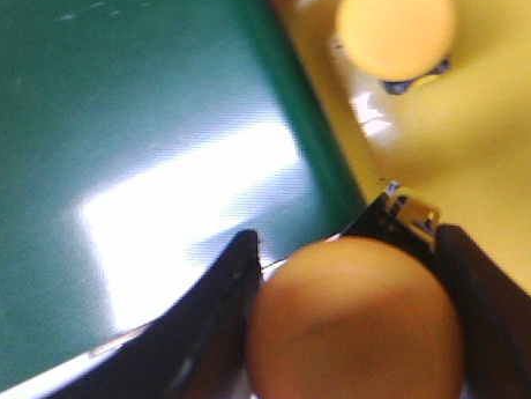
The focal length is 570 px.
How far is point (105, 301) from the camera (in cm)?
20.2
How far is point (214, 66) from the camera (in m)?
0.198
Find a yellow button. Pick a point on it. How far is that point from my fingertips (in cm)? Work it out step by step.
Where the fingertips would meet: at (359, 273), depth: about 11.7 cm
Yellow button: at (396, 17), depth: about 18.3 cm
Ahead = object depth - fingertip depth = 18.3 - 11.7 = 6.6 cm
Right of the fingertips: about 1.4 cm
Down from the fingertips: about -6.4 cm
Straight-line distance = sqrt(ahead^2 + right^2 + down^2) = sqrt(6.6^2 + 1.4^2 + (-6.4)^2) = 9.3 cm
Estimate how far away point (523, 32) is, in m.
0.254
